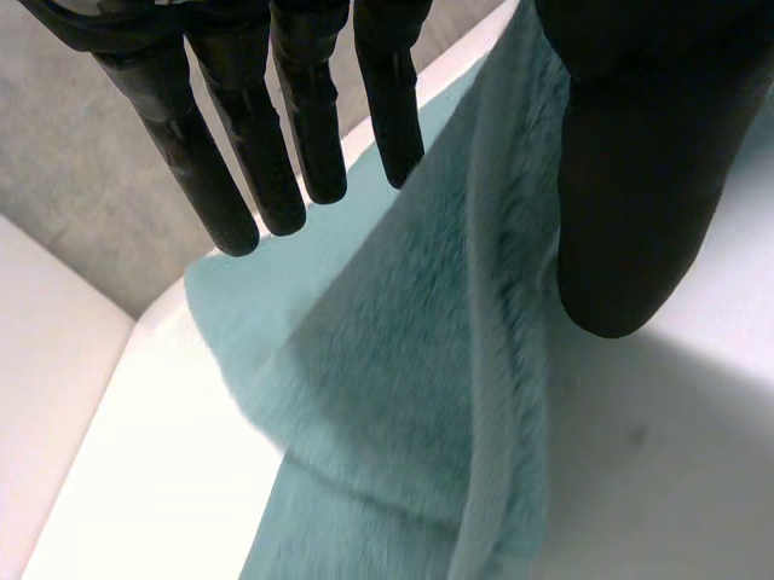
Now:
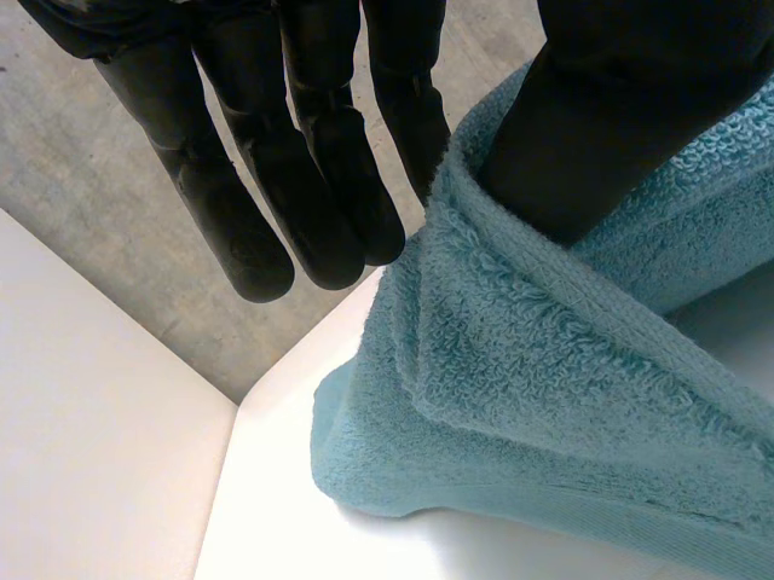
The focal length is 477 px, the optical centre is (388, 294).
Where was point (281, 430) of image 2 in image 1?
[171, 337]
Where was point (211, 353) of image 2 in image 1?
[106, 265]
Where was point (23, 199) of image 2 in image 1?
out of view
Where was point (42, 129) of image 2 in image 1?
out of view
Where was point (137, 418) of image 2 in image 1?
[12, 322]
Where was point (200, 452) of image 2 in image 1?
[87, 360]
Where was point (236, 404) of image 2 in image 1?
[134, 319]
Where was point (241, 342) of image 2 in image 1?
[139, 255]
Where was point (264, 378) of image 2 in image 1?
[164, 293]
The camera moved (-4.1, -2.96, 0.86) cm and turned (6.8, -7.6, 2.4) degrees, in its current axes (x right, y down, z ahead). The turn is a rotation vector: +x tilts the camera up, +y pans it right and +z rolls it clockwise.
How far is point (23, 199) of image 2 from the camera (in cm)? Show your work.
Same point in image 1: out of view, so can't triangulate
Depth ≈ 56.8 cm
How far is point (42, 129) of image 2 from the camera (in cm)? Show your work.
Same point in image 1: out of view, so can't triangulate
Depth ≈ 55.5 cm
